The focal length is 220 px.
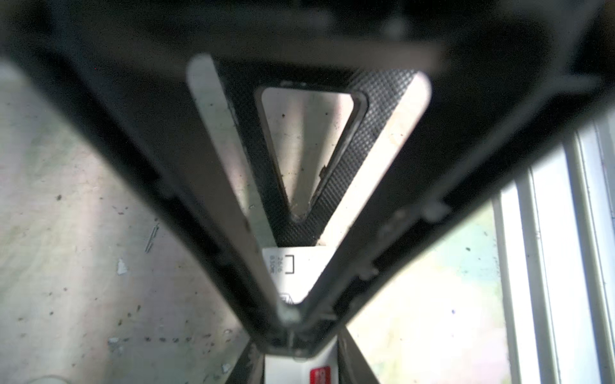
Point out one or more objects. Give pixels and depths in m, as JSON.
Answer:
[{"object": "staples", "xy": [151, 238], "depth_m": 0.102}]

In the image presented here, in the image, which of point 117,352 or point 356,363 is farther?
point 117,352

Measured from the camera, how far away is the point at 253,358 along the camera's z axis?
7.4 cm

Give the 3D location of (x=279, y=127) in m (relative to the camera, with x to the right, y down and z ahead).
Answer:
(-0.010, -0.040, 0.112)

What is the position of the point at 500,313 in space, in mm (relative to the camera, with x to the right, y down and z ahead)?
(97, 46, 104)

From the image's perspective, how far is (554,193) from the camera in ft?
0.37

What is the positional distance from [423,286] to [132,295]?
0.447 ft

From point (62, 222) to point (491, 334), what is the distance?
8.25 inches

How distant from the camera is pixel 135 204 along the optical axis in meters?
0.10

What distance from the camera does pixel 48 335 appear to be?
0.312 feet

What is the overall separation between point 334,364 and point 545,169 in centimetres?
14.3

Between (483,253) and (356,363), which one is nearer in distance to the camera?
(356,363)

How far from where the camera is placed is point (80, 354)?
0.310 feet

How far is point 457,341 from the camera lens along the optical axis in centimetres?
10.1

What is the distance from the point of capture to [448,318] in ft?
0.34

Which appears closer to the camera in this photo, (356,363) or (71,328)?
(356,363)

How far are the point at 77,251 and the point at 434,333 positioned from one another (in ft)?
0.56

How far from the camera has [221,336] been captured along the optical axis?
0.10 meters
